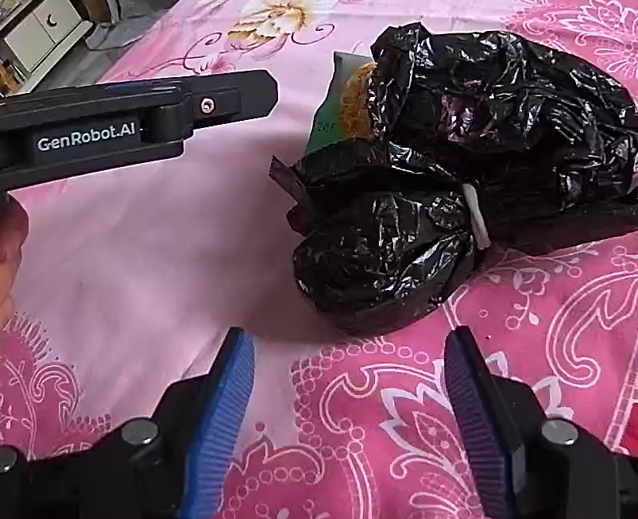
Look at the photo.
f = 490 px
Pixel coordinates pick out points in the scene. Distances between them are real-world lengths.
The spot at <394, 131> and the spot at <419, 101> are 1.4 centimeters apart.
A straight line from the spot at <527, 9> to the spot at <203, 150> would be 22.4 centimeters long.
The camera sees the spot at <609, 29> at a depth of 22.2 centimeters.
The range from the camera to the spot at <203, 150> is 29.1 centimeters.
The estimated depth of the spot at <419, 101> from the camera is 16.2 centimeters.
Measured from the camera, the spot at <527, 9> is 25.7 centimeters away.
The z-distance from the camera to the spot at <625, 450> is 12.5 centimeters.
